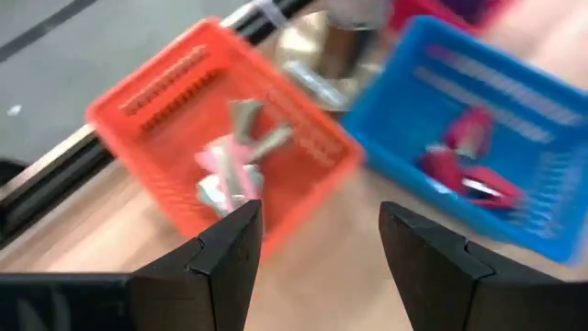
Input: nearer the camera? the spot at (293,290) or the spot at (444,271)
Output: The spot at (444,271).
Input: What's nearer the camera in this picture, the spot at (122,58) or the spot at (73,166)?
Output: The spot at (73,166).
Input: Now find how far the spot at (122,58) is from the spot at (470,235). [cm]
Output: 142.9 centimetres.
Input: What's the camera depth reading for the spot at (470,235) in cm?
Output: 22.4 centimetres.
Input: How far does the camera sit from the spot at (151,230) in cm?
Output: 22.9 centimetres.
